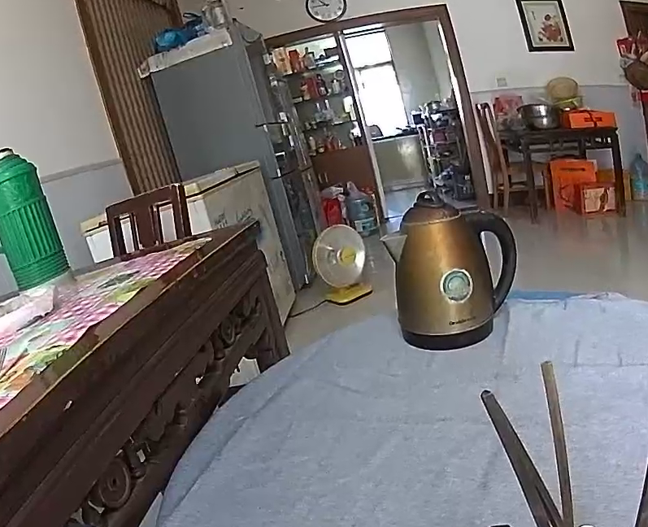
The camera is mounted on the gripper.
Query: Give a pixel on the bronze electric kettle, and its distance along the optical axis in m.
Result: 450,278, 0.73 meters
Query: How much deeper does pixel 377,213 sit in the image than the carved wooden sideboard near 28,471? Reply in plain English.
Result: Relative to the carved wooden sideboard near 28,471, pixel 377,213 is further back by 4.19 meters.
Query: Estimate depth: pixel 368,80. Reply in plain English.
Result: Pixel 368,80 is at a depth of 4.72 meters.
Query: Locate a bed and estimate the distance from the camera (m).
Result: I can't answer that: there isn't a bed in the photo.
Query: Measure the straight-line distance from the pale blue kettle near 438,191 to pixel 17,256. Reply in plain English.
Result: I'd need a view that shows the pale blue kettle, and this one doesn't.
